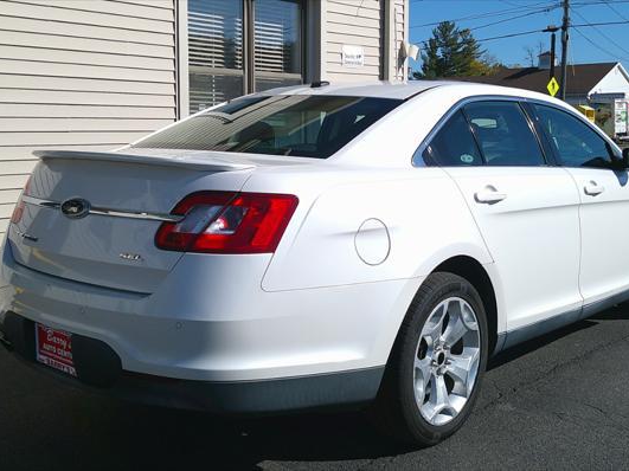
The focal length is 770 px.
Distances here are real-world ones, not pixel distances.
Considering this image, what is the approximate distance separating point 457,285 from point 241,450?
1.25 meters

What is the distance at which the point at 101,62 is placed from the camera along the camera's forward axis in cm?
683

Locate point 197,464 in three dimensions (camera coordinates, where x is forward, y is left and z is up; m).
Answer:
(3.43, 0.52, -1.01)

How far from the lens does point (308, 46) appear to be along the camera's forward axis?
898cm

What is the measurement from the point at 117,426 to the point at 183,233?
1502mm

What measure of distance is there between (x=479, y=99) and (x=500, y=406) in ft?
5.37

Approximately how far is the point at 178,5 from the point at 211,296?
5.27m

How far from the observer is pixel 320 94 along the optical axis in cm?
417

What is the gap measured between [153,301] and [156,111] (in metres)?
4.82

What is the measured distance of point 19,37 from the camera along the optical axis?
6241 millimetres

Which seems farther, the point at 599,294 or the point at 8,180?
the point at 8,180

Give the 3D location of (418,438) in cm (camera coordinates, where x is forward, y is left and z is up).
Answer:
(340, -46, -90)

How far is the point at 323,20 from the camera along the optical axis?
886 centimetres

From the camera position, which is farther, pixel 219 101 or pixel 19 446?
pixel 219 101

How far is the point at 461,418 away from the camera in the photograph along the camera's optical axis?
11.9 ft

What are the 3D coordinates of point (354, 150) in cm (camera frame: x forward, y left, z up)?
(338, -18, 37)

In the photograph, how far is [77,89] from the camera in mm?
6673

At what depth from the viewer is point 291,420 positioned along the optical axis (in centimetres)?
392

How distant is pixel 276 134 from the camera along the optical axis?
3724 millimetres

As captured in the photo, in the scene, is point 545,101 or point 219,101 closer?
point 545,101

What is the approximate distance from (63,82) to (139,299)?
14.0 feet

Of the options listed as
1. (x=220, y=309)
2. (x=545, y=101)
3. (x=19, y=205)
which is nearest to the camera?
(x=220, y=309)

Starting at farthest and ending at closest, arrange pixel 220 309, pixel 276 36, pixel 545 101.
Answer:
pixel 276 36 > pixel 545 101 > pixel 220 309
